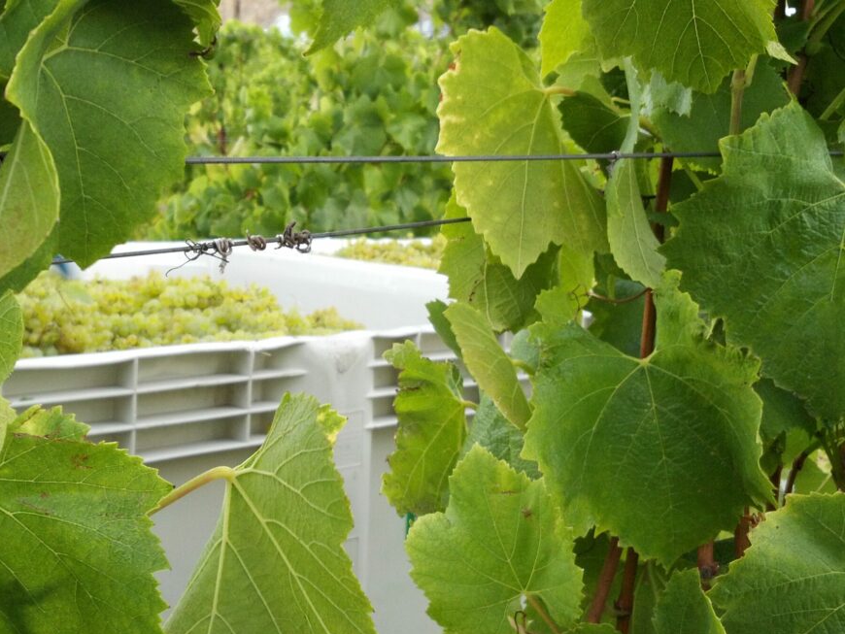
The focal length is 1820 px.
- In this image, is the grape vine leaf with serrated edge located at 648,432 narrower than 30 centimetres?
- yep
